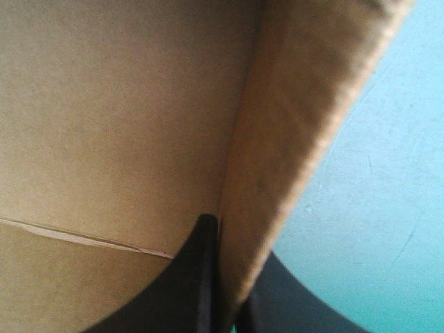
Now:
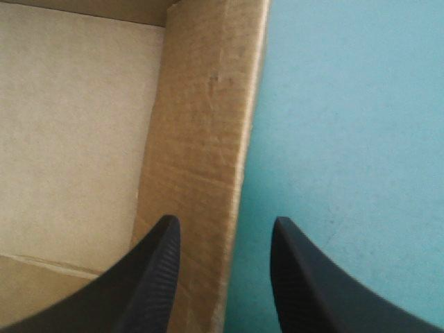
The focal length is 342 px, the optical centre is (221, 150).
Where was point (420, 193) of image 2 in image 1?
out of view
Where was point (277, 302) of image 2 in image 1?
on the gripper
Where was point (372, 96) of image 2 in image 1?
out of view
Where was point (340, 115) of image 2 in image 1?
out of view
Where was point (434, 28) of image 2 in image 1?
out of view
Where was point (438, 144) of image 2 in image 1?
out of view
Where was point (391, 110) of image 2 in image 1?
out of view
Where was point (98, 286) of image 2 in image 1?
on the gripper
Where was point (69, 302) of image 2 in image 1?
on the gripper
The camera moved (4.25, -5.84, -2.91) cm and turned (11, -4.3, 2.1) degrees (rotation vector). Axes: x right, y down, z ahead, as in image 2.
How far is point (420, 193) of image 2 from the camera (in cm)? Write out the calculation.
In image 1: out of view, so can't triangulate
Estimated depth ≈ 22.5 cm
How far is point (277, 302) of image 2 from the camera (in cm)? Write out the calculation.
In image 1: it moves with the camera, so can't triangulate
Estimated depth ≈ 10.8 cm
